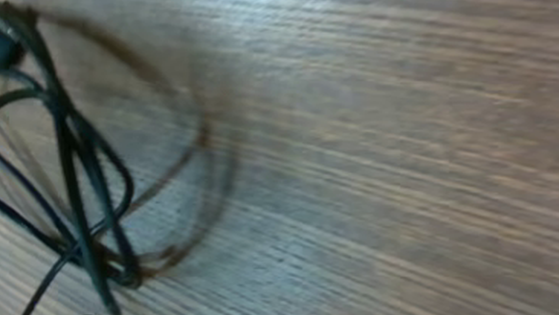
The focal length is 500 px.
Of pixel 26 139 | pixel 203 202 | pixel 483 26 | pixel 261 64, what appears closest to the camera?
pixel 483 26

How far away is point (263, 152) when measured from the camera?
0.509 feet

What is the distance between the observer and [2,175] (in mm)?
229

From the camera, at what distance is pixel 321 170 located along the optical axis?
14.7 centimetres

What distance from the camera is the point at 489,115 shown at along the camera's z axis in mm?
124

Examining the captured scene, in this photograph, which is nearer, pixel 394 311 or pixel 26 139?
pixel 394 311

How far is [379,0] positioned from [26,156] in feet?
0.558

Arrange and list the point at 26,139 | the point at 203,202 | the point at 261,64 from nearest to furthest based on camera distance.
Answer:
1. the point at 261,64
2. the point at 203,202
3. the point at 26,139

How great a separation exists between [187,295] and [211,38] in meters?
0.098

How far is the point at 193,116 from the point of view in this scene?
0.164 m

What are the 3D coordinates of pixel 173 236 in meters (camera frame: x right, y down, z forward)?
(-0.040, 0.030, 0.183)

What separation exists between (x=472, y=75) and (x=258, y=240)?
8.1 centimetres

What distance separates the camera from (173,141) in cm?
17.1

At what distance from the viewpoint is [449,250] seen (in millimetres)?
137

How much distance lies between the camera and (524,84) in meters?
0.119

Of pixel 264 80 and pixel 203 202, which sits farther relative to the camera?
pixel 203 202

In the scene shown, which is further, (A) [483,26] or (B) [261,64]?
(B) [261,64]

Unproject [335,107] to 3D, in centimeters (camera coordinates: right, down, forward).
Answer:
(1.5, -1.4, 14.0)

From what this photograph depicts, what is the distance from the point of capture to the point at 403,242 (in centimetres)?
14.2

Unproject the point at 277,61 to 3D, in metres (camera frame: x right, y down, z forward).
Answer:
(-0.001, -0.028, 0.145)

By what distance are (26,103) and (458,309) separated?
18.3 cm

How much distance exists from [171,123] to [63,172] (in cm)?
6.3
